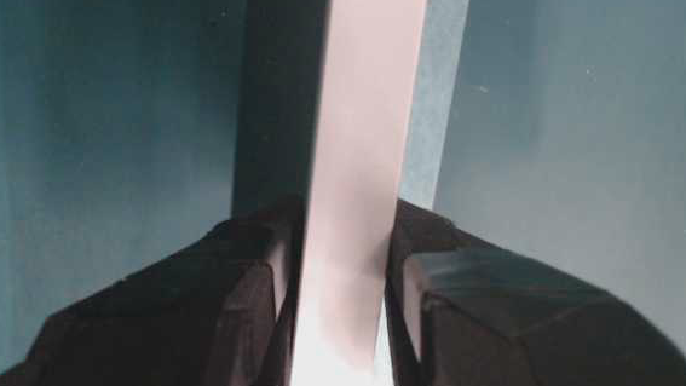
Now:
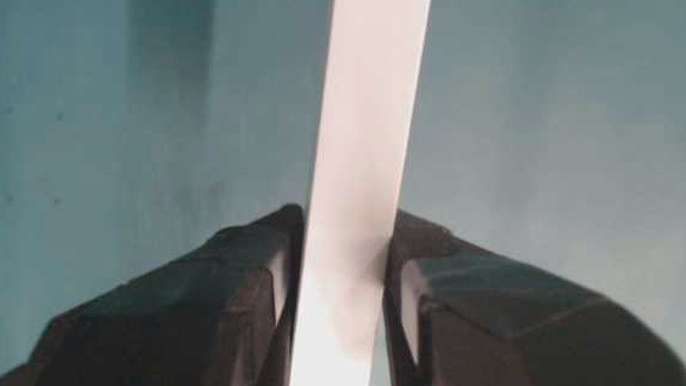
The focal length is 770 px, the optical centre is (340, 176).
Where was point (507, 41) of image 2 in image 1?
[639, 134]
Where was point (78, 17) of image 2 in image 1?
out of view
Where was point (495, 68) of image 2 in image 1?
[615, 180]
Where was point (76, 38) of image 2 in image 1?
out of view
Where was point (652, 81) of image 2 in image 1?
out of view
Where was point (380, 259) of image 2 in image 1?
moved
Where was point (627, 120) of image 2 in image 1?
out of view
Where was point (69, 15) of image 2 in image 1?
out of view
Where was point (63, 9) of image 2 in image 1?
out of view
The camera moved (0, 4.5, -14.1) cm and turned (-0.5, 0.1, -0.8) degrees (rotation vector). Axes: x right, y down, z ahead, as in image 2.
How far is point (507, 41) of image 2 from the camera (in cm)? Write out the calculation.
In image 1: (639, 134)
Lens distortion: small
With the camera's turn undone = (639, 134) rotated by (0.5, -0.1, 0.8) degrees = (638, 131)
Shift in x = 638 - 507 = 131 px
Pixels from centre = 638 - 340 = 298 px
Depth = (focal length × move right - pixels from centre × move ahead) / shift = (770 × 0 - 298 × (-14.1)) / 131 = (0 - (-4201.8)) / 131 = 4201.8 / 131 = 32.1 cm
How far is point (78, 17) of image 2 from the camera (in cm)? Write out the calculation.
In image 1: out of view, so can't triangulate
Estimated depth ≈ 30.8 cm
